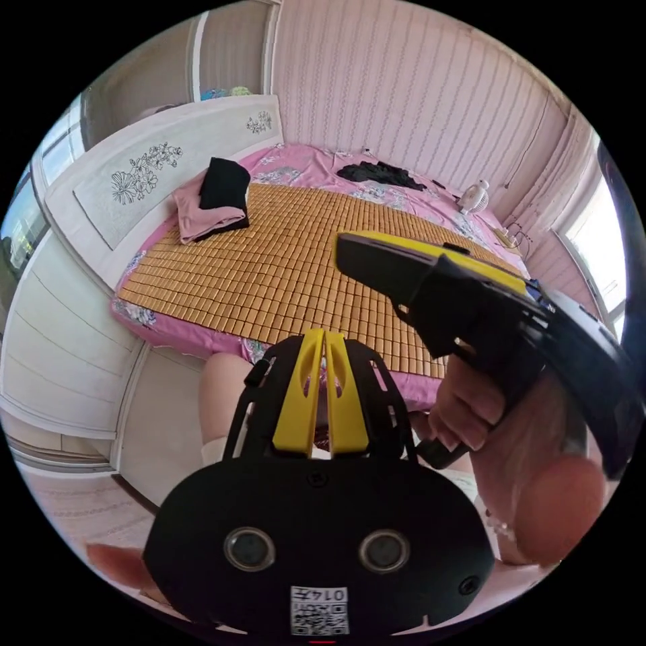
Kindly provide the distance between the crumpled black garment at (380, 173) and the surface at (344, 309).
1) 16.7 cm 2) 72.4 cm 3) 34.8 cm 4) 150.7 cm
4) 150.7 cm
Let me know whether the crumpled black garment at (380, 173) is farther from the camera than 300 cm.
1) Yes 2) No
2) No
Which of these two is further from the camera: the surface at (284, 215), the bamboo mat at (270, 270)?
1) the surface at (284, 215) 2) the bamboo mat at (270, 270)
1) the surface at (284, 215)
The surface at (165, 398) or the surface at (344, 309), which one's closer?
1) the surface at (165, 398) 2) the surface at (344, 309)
2) the surface at (344, 309)
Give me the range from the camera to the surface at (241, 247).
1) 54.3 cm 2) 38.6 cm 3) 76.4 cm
3) 76.4 cm
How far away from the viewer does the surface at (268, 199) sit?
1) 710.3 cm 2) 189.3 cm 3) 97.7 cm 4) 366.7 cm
3) 97.7 cm
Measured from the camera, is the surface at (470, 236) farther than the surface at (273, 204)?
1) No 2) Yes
2) Yes
